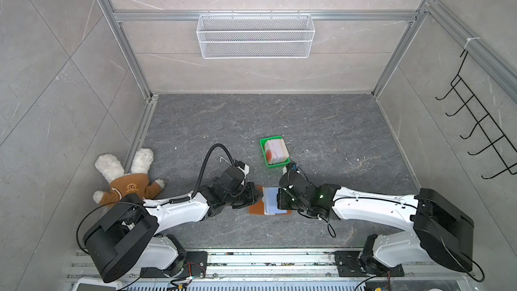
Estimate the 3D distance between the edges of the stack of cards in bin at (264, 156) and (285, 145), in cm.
9.6
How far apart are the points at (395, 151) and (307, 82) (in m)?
0.502
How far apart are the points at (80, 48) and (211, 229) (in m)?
0.743
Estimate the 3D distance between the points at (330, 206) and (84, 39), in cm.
91.9
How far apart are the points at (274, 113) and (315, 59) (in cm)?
31.7
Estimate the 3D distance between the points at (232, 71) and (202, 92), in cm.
21.1
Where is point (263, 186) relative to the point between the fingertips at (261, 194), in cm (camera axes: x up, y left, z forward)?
1.2, -1.1, 5.7
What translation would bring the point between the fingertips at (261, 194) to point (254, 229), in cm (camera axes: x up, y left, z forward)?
-10.9, 2.4, -3.0
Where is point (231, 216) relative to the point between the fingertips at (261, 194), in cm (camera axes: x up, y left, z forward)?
-7.6, 10.7, -0.3
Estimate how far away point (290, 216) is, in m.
0.845
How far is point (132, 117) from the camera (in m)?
1.156
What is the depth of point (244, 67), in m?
1.152
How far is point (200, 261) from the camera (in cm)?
74.8
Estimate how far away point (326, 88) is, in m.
1.262
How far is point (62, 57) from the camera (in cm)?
71.7
